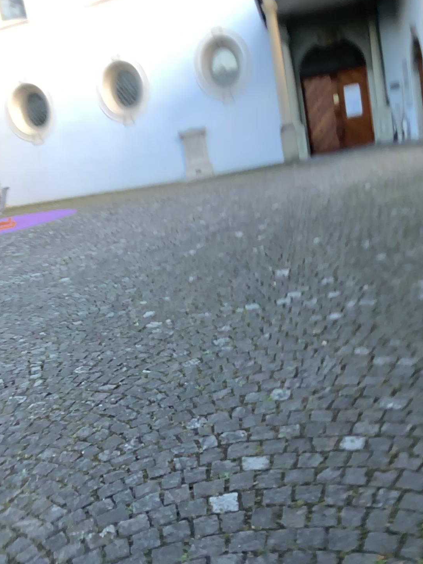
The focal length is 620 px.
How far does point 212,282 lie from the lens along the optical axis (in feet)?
16.3

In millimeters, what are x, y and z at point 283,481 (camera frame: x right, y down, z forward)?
(246, 683, 2120)

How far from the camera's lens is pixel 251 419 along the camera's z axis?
2623mm

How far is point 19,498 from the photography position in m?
2.43

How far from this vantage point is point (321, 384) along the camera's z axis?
277 centimetres

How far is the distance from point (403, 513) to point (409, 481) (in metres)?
0.16

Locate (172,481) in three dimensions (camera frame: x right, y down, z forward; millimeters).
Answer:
(-148, 748, 2309)

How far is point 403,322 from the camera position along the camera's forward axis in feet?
10.6

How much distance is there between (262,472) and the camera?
7.23 feet

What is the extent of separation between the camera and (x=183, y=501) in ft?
7.07

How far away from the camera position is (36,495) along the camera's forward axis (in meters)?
2.43

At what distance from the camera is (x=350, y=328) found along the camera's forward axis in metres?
3.34

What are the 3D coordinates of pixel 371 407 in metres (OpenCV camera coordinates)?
(0.63, 0.50, 2.47)
